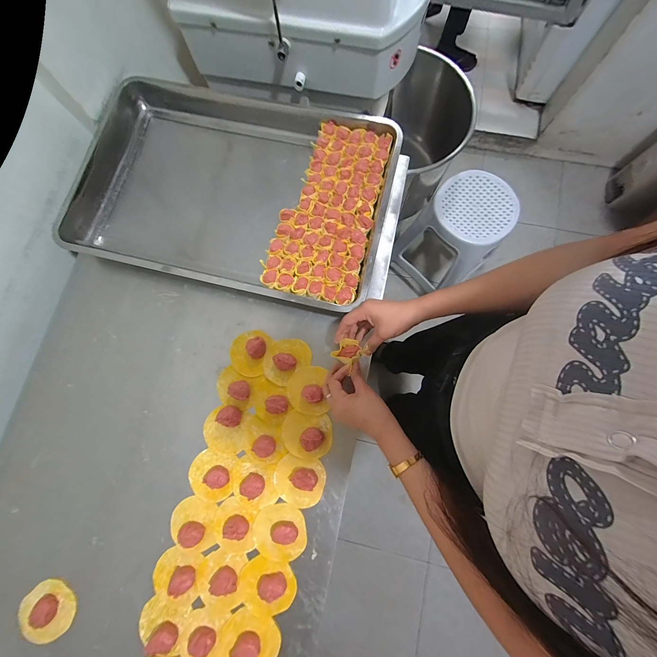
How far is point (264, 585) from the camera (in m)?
0.409
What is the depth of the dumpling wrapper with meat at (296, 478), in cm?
44.6
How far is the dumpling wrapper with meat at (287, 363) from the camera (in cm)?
48.7
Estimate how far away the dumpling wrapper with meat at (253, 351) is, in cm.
49.7
